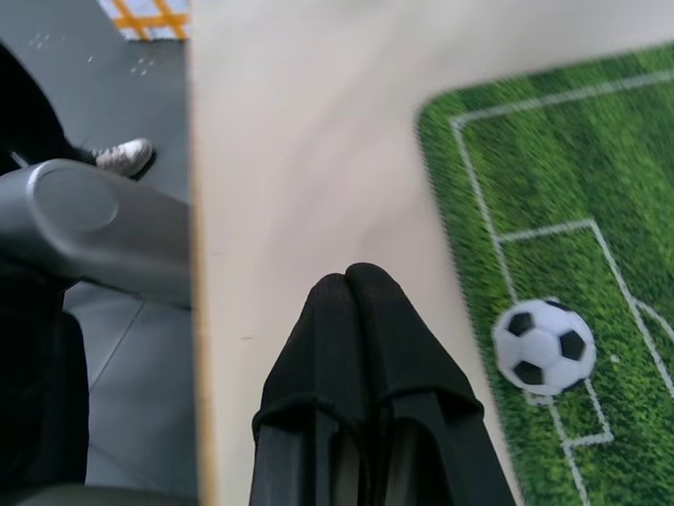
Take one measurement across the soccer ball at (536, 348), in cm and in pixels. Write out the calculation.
True size ≈ 2.4 cm
Edge pixels: (498, 355), (593, 338)
Size in pixels = √((593 − 498)² + (355 − 338)²) = 97 px
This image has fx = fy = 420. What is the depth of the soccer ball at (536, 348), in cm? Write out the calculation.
Depth = focal length × true size / size in pixels = 420 × 2.4 / 97 = 10.4 cm
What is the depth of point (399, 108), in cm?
15.8
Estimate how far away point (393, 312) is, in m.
0.07
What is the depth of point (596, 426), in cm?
10.5
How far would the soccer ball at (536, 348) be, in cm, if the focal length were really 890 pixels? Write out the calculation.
Depth = focal length × true size / size in pixels = 890 × 2.4 / 97 = 22.0 cm
